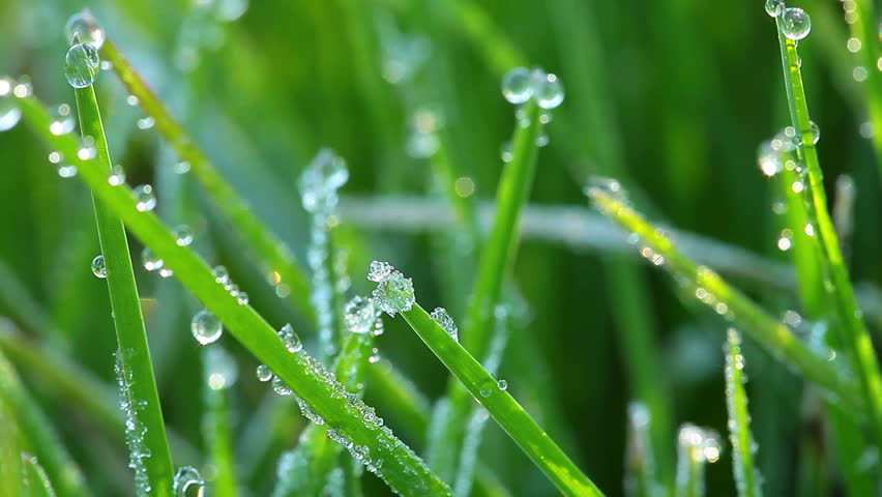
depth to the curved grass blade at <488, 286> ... 13.4 cm
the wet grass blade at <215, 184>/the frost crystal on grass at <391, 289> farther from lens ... the wet grass blade
